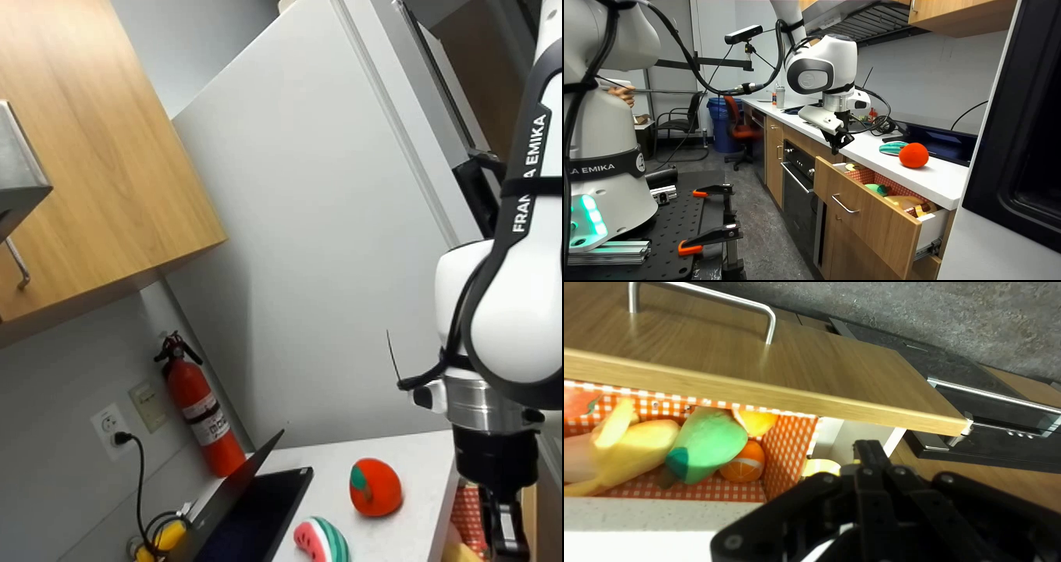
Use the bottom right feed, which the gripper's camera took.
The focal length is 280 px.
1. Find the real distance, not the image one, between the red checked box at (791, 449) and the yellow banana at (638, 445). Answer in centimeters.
~15.0 cm.
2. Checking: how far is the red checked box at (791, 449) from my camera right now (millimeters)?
~285 mm.
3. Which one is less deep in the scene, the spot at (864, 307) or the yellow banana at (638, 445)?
The yellow banana at (638, 445).
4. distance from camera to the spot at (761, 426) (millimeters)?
~289 mm.
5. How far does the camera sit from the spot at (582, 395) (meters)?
~0.244 m.
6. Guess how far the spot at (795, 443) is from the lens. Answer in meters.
~0.280 m.
